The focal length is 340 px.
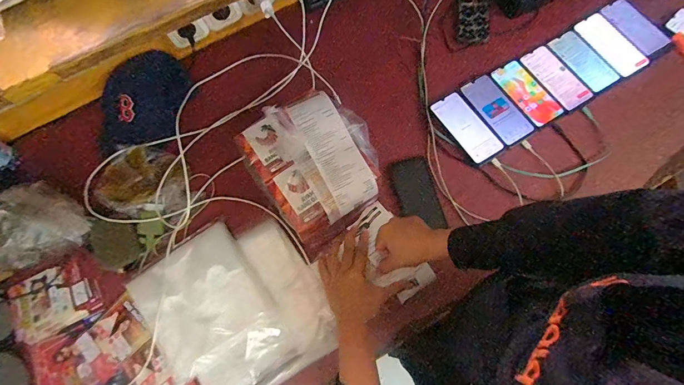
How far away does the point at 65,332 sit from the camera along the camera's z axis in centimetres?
65.2

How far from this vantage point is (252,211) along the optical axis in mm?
690

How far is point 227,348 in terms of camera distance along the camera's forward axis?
0.615 metres

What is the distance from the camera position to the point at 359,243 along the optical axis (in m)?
0.610

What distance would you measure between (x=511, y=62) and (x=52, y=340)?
1.100 metres

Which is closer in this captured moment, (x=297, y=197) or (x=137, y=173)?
(x=297, y=197)

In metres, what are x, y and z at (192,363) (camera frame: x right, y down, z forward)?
(-0.259, 0.295, 0.592)

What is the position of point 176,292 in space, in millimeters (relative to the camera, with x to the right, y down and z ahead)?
(-309, 187, 641)

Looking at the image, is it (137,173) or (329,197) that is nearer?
(329,197)

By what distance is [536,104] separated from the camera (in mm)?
737

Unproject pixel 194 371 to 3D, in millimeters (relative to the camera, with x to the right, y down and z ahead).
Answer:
(-252, 308, 589)

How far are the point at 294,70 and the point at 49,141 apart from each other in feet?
1.937

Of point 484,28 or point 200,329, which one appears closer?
point 200,329

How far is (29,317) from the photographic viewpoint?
2.166 ft

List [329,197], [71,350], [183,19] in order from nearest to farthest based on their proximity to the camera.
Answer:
1. [183,19]
2. [329,197]
3. [71,350]

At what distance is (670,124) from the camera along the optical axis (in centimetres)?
78.6

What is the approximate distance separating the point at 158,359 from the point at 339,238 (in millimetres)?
398

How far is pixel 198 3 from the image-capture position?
0.332 m

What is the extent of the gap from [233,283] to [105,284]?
0.268m

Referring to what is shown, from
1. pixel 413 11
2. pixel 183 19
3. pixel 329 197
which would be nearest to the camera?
pixel 183 19

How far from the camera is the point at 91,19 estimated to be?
12.64 inches

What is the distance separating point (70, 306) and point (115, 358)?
0.141 m

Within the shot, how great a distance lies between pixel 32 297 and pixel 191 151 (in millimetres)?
411
